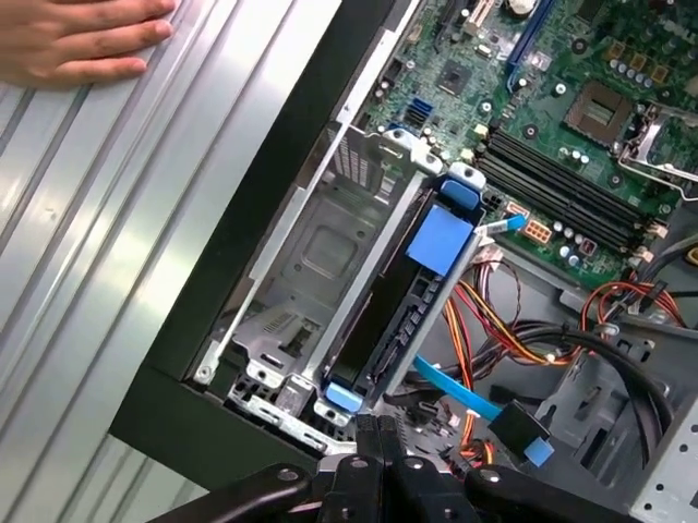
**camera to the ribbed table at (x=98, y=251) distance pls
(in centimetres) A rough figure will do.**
Approximately 36cm.

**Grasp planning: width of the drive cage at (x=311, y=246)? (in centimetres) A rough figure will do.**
Roughly 9cm.

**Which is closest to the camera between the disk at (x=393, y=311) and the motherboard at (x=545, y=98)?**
The disk is closer.

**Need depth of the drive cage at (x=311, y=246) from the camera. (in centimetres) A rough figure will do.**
It's 35cm away.

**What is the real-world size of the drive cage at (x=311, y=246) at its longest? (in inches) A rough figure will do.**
Best guess, 5in.

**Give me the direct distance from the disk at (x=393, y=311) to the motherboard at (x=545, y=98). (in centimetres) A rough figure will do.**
Approximately 24cm.

